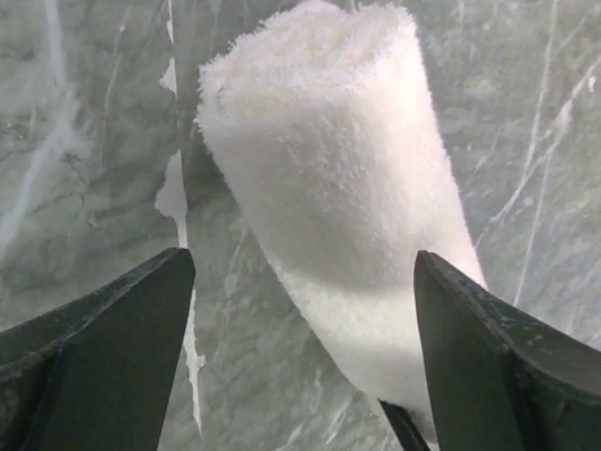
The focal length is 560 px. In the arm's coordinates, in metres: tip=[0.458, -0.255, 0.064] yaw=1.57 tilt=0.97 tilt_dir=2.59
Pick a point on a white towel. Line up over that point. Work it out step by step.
White towel: at (319, 130)
Going straight down, the gripper lands at: (210, 232)
Offset right in the picture ≈ 0.002 m
Offset up in the picture ≈ 0.035 m
Picture right, in the arm's axes = (cos(yaw), sin(yaw)) = (cos(1.57), sin(1.57)) = (0.001, 1.000)
Picture up, in the arm's axes = (-sin(yaw), cos(yaw)) = (-1.000, 0.001)
Move = offset right × picture right + offset up × picture up = 0.002 × (0.001, 1.000) + 0.035 × (-1.000, 0.001) = (-0.035, 0.002) m
New position = tip + move = (0.458, -0.255) + (-0.035, 0.002) = (0.423, -0.253) m
Distance to move = √((-0.035)² + 0.002²) = 0.035 m
Lined up before moving (within 0.02 m)? 0.035 ≥ 0.02, so no
